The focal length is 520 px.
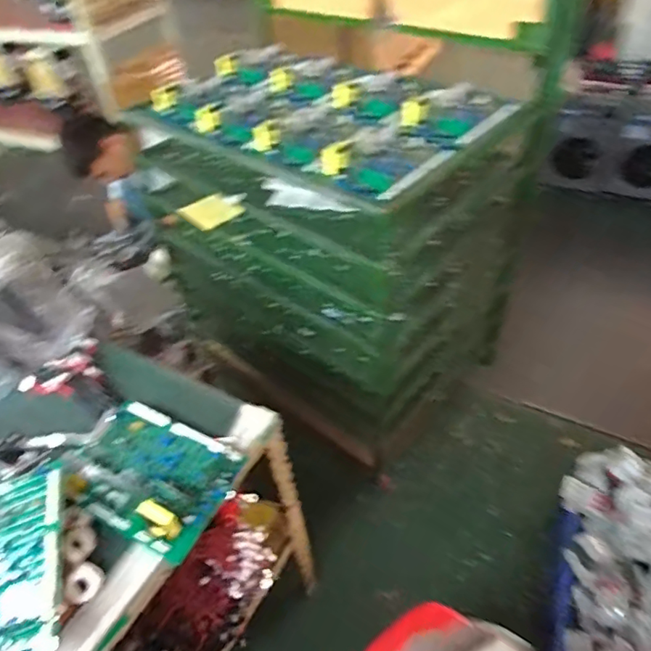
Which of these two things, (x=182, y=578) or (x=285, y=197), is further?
(x=285, y=197)

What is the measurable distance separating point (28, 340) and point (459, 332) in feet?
3.885

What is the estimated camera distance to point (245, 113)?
123.8 cm

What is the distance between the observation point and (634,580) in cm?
109.9

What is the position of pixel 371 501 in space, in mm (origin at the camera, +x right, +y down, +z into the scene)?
(130, 499, 1442)

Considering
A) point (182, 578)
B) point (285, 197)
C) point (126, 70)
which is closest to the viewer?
point (182, 578)

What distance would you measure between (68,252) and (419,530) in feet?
7.102

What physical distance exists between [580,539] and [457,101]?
40.58 inches

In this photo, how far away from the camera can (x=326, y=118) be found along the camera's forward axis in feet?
3.817

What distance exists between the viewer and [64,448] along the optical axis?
2.527 ft

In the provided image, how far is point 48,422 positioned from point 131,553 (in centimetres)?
33.1

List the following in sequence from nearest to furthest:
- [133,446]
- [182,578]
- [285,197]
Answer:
[133,446], [182,578], [285,197]

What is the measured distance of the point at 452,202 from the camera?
1166 millimetres

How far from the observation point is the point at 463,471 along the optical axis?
146.1 centimetres

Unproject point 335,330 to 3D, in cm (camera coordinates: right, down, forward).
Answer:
(2.5, 1.4, 131.8)

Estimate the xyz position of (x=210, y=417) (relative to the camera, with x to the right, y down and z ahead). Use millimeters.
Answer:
(-199, 159, 876)

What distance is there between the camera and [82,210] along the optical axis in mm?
2562

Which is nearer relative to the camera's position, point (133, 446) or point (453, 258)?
point (133, 446)

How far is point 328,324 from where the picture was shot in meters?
1.319

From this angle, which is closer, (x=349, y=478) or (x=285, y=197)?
(x=285, y=197)

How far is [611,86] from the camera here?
238.9 cm

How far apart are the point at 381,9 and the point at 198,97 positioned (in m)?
0.485

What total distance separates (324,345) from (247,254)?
1.030 feet
